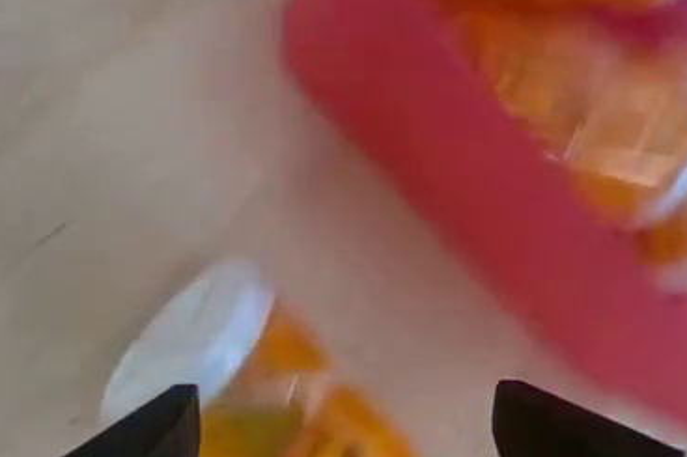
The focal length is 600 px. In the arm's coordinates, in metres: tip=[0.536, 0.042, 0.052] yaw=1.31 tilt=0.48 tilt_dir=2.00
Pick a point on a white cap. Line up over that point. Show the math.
White cap: at (187, 336)
Where the gripper would land: (310, 402)
Gap right in the image ≈ -0.024 m
Gap up in the image ≈ 0.014 m
Image right, in the arm's axes = (cos(yaw), sin(yaw)) = (cos(1.31), sin(1.31)) = (0.258, 0.966)
Image up, in the arm's axes = (-sin(yaw), cos(yaw)) = (-0.966, 0.258)
Move = gap right * image right + gap up * image up = -0.024 * (0.258, 0.966) + 0.014 * (-0.966, 0.258) = (-0.020, -0.020) m
Goal = tip + move = (0.536, 0.042) + (-0.020, -0.020) = (0.516, 0.022) m
Length of the move = sqrt((-0.020)^2 + (-0.020)^2) = 0.028 m
Lined up before moving (within 0.02 m)? 0.028 >= 0.02, so no
